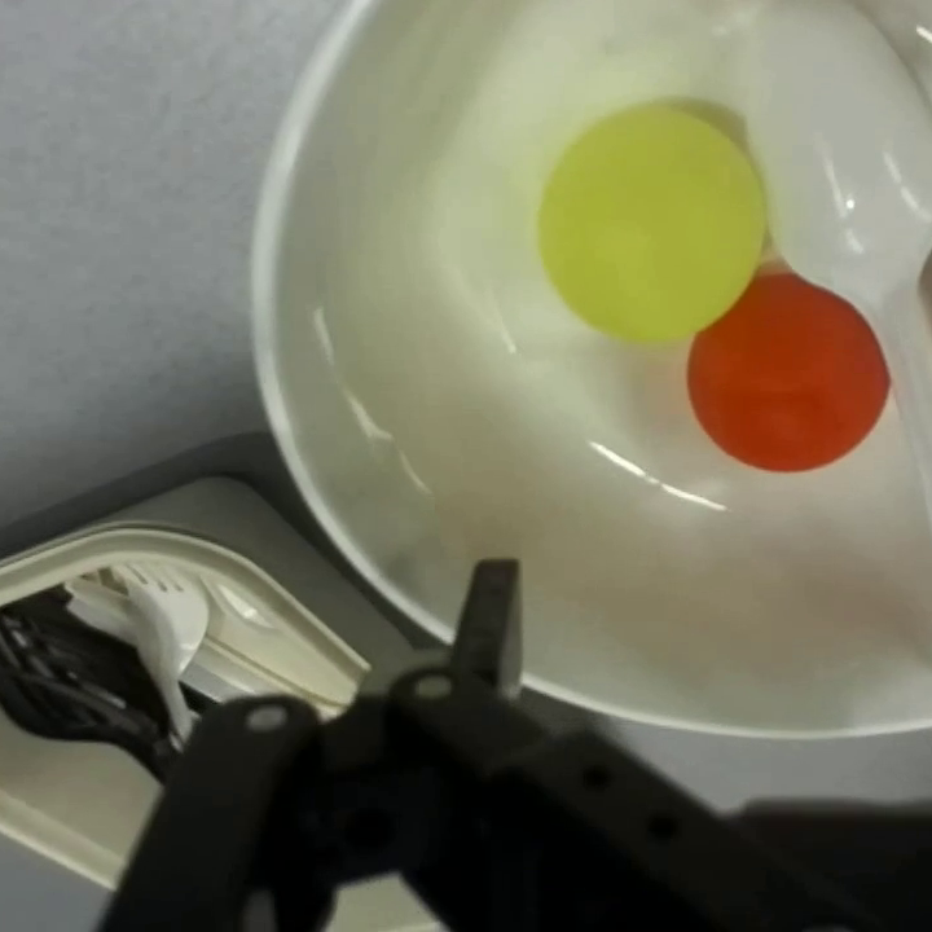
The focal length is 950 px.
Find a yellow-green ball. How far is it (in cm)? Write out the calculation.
Location: (651, 211)
Edges: (580, 315), (724, 135)
Apparent size = sqrt((724 - 580)**2 + (315 - 135)**2) = 231 px
Physical size ~ 4.1 cm
Depth = focal length * physical size / apparent size = 950 * 4.1 / 231 = 16.9 cm
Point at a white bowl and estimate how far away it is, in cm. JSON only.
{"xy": [777, 599], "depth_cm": 23.8}
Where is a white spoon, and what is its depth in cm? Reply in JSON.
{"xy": [840, 124], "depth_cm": 16.8}
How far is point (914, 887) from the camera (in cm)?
8.6
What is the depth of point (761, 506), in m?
0.237
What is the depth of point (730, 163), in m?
0.171
